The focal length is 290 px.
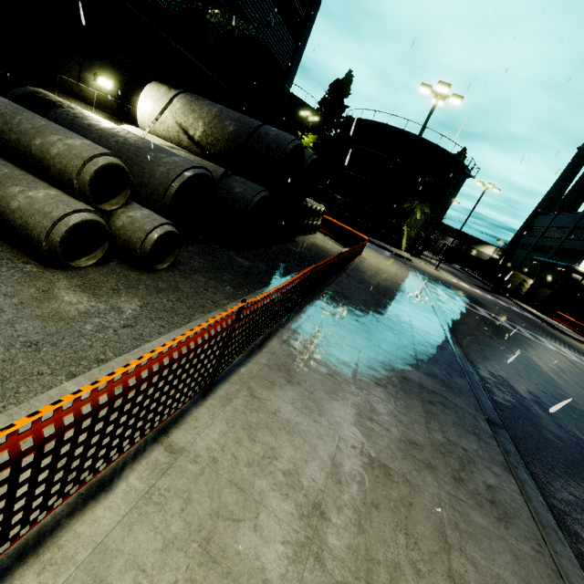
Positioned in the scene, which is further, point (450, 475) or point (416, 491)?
point (450, 475)

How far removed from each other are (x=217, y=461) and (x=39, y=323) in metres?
2.60

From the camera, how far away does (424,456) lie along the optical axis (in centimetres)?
373

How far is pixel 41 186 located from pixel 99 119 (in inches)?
154

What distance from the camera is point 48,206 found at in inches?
163

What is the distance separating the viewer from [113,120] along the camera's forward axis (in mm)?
10406

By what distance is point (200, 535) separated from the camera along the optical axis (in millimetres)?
2037

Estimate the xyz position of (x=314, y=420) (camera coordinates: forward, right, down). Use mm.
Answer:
(3512, 269, 1542)

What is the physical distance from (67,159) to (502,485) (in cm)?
769

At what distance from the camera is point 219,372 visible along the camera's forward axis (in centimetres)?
352

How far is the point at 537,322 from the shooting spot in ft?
93.9

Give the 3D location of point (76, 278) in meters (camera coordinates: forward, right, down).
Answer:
(4.35, -3.22, -0.20)

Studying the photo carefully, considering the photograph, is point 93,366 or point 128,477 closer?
point 128,477

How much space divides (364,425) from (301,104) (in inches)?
1763

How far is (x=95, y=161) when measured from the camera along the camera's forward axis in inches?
177

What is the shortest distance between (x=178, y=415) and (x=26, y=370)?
4.87 feet

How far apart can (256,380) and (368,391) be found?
189 centimetres

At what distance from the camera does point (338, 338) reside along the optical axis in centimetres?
588

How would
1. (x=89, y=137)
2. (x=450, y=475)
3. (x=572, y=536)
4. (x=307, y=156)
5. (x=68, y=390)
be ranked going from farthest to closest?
(x=307, y=156) → (x=89, y=137) → (x=572, y=536) → (x=450, y=475) → (x=68, y=390)

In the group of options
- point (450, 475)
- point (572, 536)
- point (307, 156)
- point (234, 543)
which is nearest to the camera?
point (234, 543)

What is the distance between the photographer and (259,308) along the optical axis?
3.56 m

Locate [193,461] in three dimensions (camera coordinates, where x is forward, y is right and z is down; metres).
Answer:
(2.48, -0.83, 1.44)
